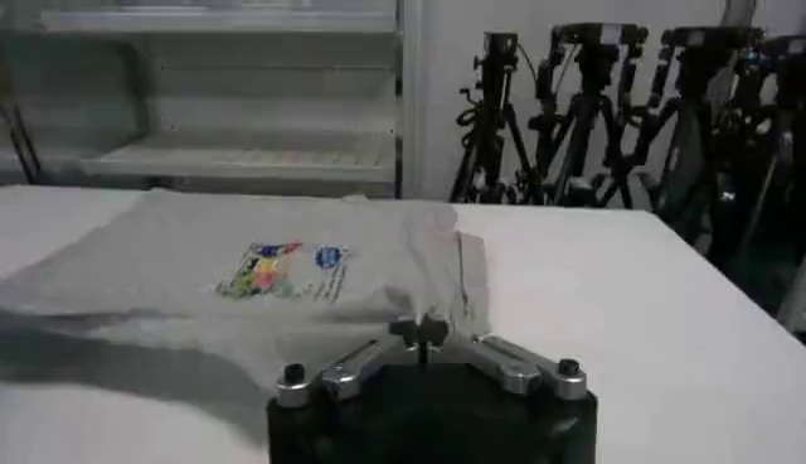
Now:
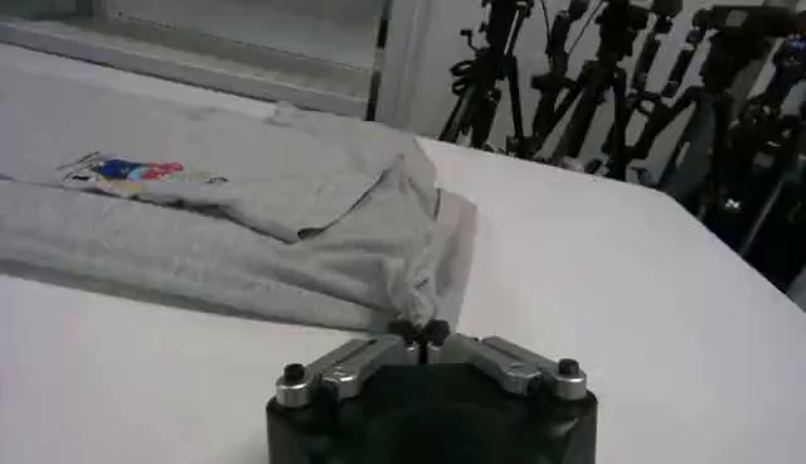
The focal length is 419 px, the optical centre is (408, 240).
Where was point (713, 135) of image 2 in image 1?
[699, 137]
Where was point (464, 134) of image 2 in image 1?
[477, 174]
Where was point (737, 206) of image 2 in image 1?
[732, 198]
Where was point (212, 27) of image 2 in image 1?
[248, 122]
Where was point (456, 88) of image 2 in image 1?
[464, 143]
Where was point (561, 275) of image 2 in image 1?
[569, 303]
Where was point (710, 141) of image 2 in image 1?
[698, 143]
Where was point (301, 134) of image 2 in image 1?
[363, 224]
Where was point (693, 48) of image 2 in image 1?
[667, 63]
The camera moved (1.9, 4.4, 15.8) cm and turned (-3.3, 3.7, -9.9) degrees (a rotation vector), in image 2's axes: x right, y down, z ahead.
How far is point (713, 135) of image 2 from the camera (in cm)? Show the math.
Match in image 1: (699, 137)
Lens distortion: small
With the camera's turn undone = (699, 137) rotated by (3.3, -3.7, 9.9) degrees = (679, 164)
Shift in x = 679 - 713 = -34 px
Pixels from centre = 679 - 408 = 271 px
Depth = (focal length * move right - pixels from centre * move ahead) / shift = (419 * 1.9 - 271 * 15.8) / (-34) = (796.1 - 4281.8) / (-34) = -3485.7 / (-34) = 102.5 cm
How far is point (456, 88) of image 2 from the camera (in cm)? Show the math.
Match in image 1: (464, 143)
Lens distortion: small
With the camera's turn undone = (464, 143) rotated by (3.3, -3.7, 9.9) degrees = (455, 127)
Shift in y = 127 - 88 = 39 px
Pixels from centre = 127 - 240 = -113 px
Depth = (focal length * move down - pixels from centre * move ahead) / shift = (419 * 4.4 - (-113) * 15.8) / 39 = (1843.6 - (-1785.4)) / 39 = 3629 / 39 = 93.1 cm
